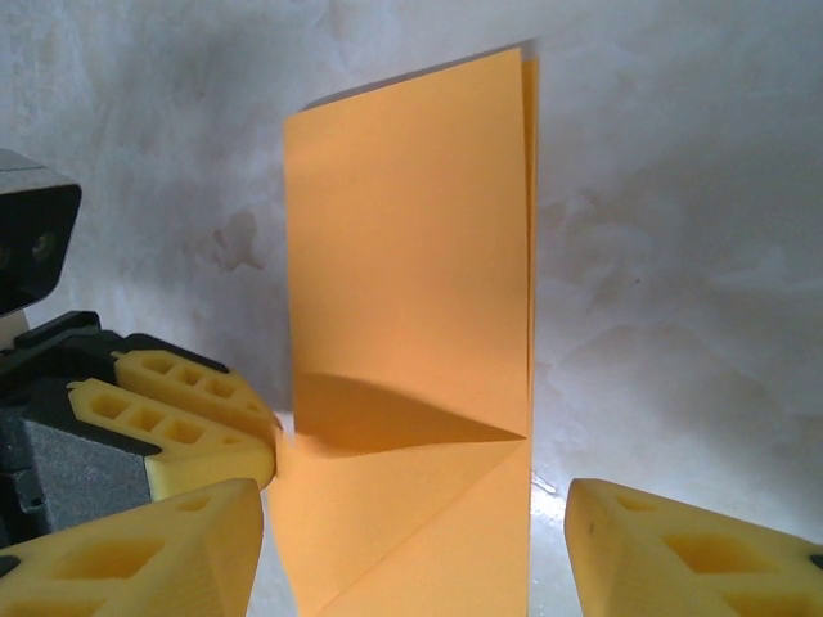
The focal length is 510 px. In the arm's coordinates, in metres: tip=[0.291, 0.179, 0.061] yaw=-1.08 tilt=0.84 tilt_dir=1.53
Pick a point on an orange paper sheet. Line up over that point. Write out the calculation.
Orange paper sheet: at (399, 491)
Spot straight below the gripper: (550, 441)
Offset right in the picture ≈ -0.053 m
Offset up in the picture ≈ -0.027 m
Picture right, in the arm's axes = (cos(yaw), sin(yaw)) = (cos(-1.08), sin(-1.08)) = (0.471, -0.882)
Picture up, in the arm's axes = (-sin(yaw), cos(yaw)) = (0.882, 0.471)
Move = offset right * picture right + offset up * picture up = -0.053 * (0.471, -0.882) + (-0.027) * (0.882, 0.471) = (-0.049, 0.034) m
Target = tip + move = (0.291, 0.179) + (-0.049, 0.034) = (0.242, 0.213) m
Distance to move = sqrt((-0.049)^2 + 0.034^2) = 0.060 m
Already lined up (within 0.02 m)? 0.060 >= 0.02, so no
